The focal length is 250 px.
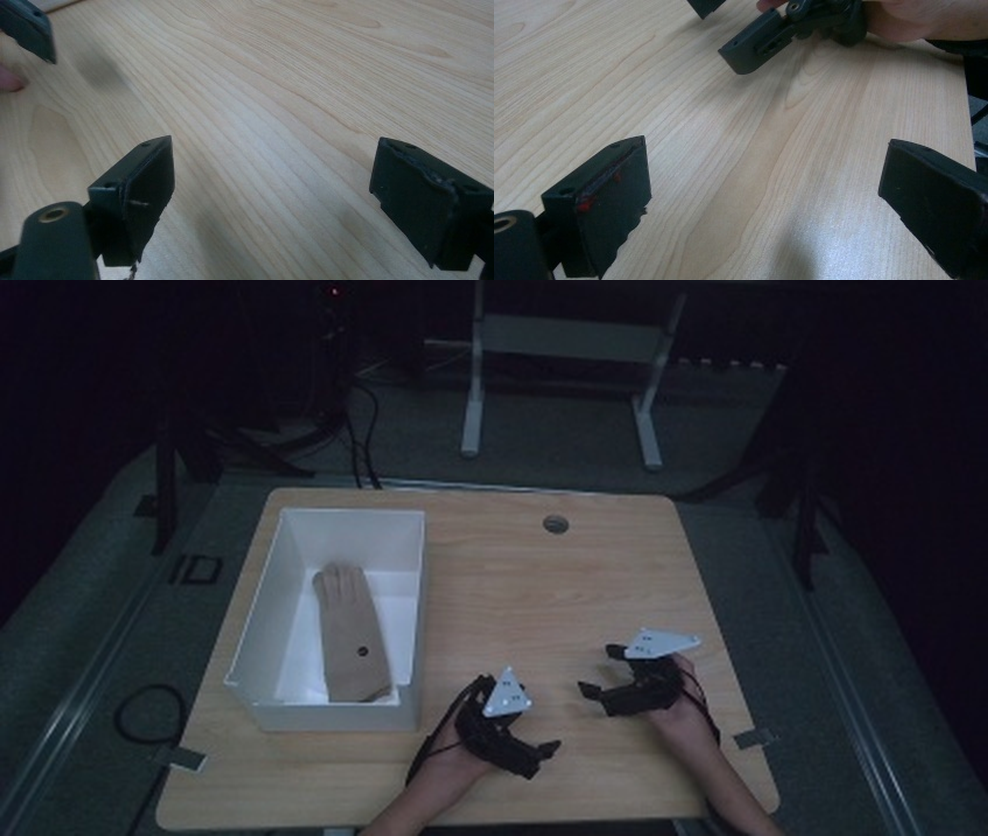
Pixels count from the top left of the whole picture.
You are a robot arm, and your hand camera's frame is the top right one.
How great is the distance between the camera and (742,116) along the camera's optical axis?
0.171 meters

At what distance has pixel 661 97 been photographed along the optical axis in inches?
6.82

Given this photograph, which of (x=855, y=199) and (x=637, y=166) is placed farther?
(x=855, y=199)

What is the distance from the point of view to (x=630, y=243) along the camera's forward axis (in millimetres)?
115

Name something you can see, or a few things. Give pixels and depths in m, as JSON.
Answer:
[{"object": "tabletop", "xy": [768, 210], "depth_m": 0.132}]

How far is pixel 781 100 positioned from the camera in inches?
7.22

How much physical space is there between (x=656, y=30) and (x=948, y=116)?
0.246 meters

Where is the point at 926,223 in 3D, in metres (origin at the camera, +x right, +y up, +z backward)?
(0.054, -0.024, -0.073)

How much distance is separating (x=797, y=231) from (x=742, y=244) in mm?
28

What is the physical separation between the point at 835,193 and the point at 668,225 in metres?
0.092

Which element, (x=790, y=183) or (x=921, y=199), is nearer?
(x=921, y=199)

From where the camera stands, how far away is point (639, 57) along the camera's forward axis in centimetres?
19.7

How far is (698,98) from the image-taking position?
17.6cm

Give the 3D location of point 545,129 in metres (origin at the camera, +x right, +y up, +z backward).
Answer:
(-0.115, 0.007, -0.148)

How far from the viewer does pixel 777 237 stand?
4.88 inches

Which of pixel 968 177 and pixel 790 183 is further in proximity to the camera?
pixel 790 183

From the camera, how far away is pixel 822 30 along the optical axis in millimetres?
249

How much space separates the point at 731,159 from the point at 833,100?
0.311 feet
